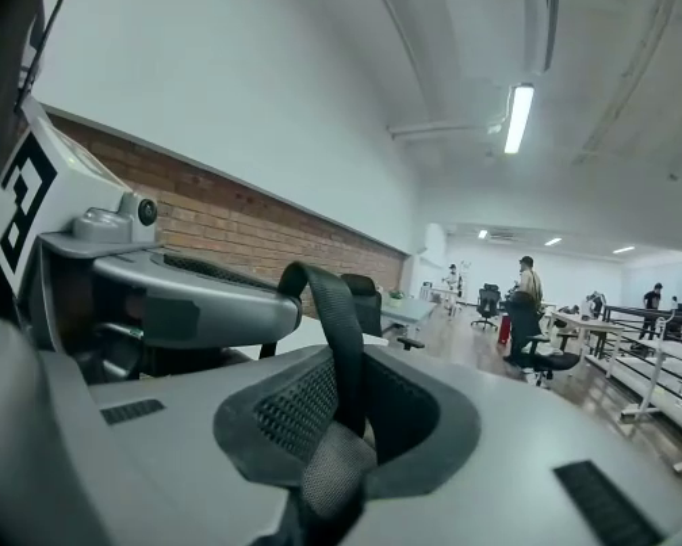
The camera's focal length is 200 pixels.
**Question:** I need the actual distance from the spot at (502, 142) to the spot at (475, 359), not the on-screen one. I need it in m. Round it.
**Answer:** That's roughly 3.10 meters.

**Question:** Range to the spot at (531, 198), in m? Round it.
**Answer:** Looks like 2.41 meters.

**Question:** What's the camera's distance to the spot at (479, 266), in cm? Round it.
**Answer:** It's 456 centimeters away.

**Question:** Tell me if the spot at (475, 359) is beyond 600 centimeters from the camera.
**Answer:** no

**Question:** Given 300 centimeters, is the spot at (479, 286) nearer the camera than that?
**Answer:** no

